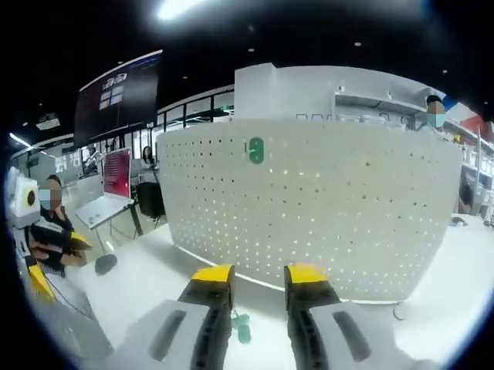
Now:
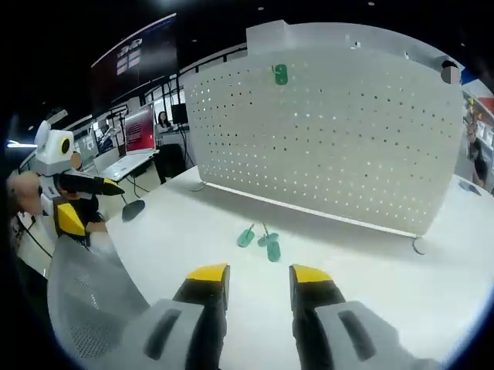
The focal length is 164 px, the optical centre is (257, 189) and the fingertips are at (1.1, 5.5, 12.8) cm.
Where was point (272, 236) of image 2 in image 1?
[243, 318]
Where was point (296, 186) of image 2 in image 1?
[269, 260]
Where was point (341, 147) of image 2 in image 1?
[321, 223]
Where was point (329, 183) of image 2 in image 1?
[307, 258]
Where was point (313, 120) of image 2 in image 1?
[291, 200]
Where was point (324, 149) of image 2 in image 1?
[302, 227]
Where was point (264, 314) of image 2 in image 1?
out of view
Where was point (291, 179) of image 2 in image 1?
[264, 253]
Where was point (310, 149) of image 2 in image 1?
[286, 228]
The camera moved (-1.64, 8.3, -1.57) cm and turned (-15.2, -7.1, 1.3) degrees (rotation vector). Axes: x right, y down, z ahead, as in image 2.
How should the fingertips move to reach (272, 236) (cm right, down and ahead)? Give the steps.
Same point in image 1: (243, 318)
Lens distortion: too large to triangulate
Depth by eye ≈ 32.7 cm
Right of the camera ≈ 3.2 cm
Down from the camera ≈ 9.8 cm
From the fingertips = (right, down, depth) − fingertips = (3.2, 9.8, 32.7) − (1.1, 5.5, 12.8) = (2.1, 4.3, 19.9) cm
Between the fingers? no
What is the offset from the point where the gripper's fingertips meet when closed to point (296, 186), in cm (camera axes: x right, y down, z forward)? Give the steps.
Same point in image 1: (269, 260)
Lens distortion: too large to triangulate
Depth by eye ≈ 37.7 cm
Right of the camera ≈ 9.1 cm
Down from the camera ≈ -0.6 cm
From the fingertips = (right, down, depth) − fingertips = (9.1, -0.6, 37.7) − (1.1, 5.5, 12.8) = (8.0, -6.1, 24.9) cm
Between the fingers? no
